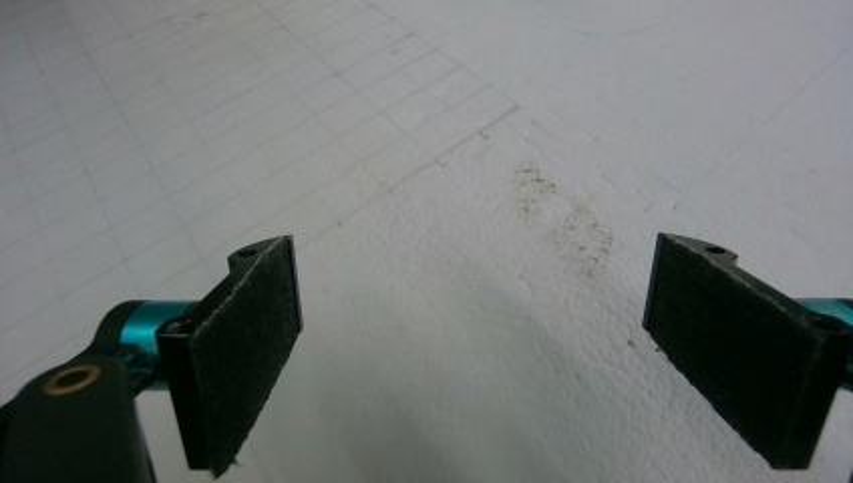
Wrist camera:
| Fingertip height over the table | 3.5 centimeters |
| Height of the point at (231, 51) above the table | 0.0 centimeters |
